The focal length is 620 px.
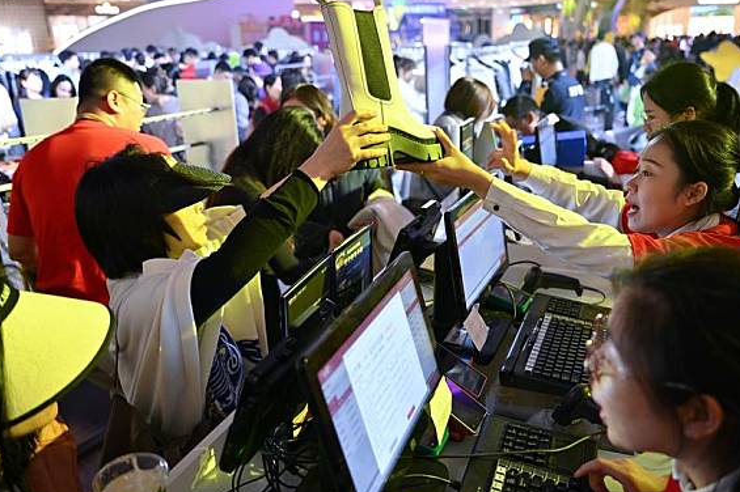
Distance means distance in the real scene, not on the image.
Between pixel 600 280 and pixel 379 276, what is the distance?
1381 mm

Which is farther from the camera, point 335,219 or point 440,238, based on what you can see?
point 335,219

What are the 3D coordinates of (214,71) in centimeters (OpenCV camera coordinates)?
(-169, -189, 676)

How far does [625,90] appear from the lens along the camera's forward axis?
9.04 m

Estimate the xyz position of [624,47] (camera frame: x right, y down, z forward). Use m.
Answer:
(3.93, -3.07, 9.51)

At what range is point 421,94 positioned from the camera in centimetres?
662

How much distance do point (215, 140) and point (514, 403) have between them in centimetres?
374

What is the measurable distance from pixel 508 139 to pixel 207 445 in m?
1.17

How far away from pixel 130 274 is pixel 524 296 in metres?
1.20

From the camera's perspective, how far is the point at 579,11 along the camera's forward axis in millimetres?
9760

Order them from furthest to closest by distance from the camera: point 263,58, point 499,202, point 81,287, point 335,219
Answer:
1. point 263,58
2. point 335,219
3. point 81,287
4. point 499,202

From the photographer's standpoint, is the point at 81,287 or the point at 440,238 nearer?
the point at 440,238

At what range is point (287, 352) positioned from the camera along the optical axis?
96 centimetres

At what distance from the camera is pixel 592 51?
8.18 metres

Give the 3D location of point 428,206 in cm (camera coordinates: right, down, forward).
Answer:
(16, -11, 170)

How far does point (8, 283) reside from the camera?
3.03ft

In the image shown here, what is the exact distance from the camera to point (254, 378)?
0.91 meters

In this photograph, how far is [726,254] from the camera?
0.75 metres

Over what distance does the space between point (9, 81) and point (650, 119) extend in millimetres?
4866

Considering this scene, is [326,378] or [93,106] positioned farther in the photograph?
[93,106]

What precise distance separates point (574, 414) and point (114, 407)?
0.94 meters

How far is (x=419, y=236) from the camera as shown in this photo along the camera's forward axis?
1.53 metres

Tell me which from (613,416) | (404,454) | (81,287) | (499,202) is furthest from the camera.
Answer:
(81,287)
